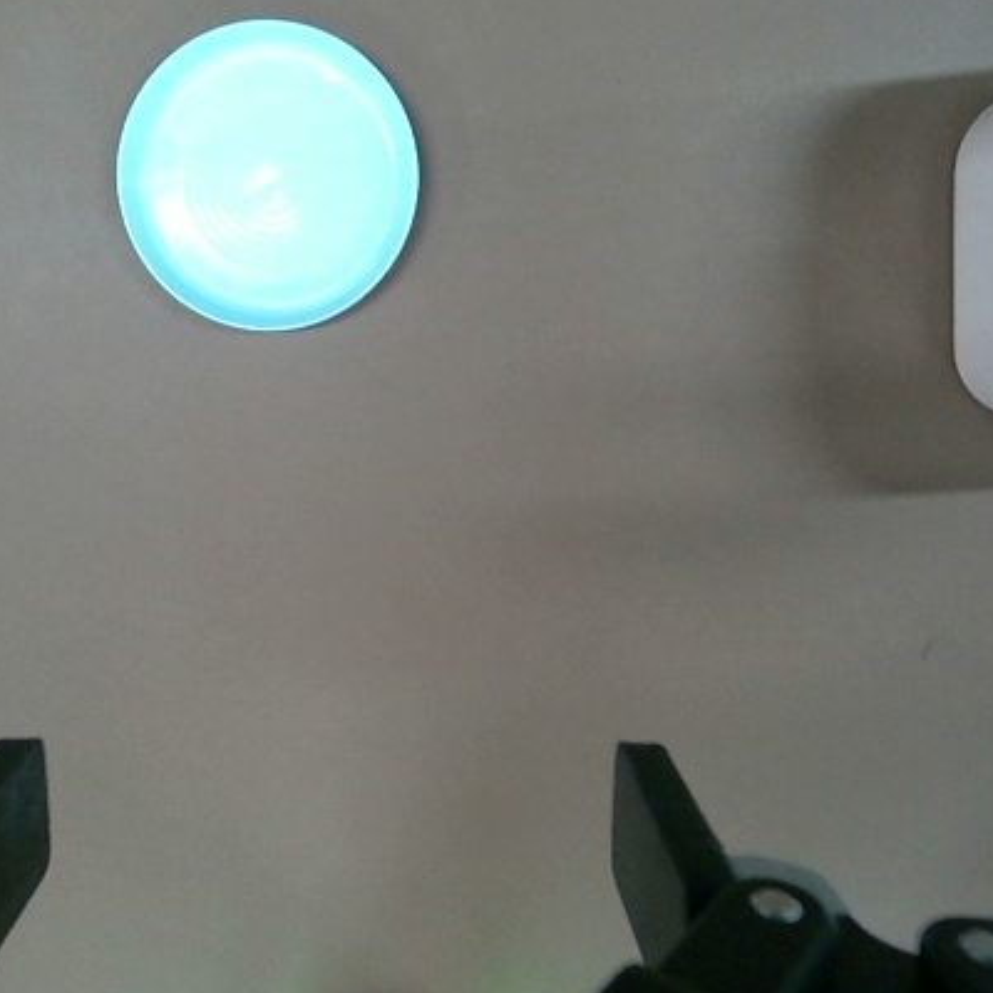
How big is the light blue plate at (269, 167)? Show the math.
Physical size ≈ 18.4 cm
Edge pixels: (268, 21), (268, 328)
Size in pixels = 328 - 21 = 307 px
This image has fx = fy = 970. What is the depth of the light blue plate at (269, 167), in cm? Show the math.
Distance from the camera = focal length · physical size / size in pixels = 970 · 18.4 / 307 = 58.1 cm
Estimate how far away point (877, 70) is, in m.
0.58
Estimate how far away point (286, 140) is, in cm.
59.3
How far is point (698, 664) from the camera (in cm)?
64.3
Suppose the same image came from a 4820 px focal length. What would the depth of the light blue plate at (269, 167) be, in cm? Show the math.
Distance from the camera = focal length · physical size / size in pixels = 4820 · 18.4 / 307 = 288.9 cm
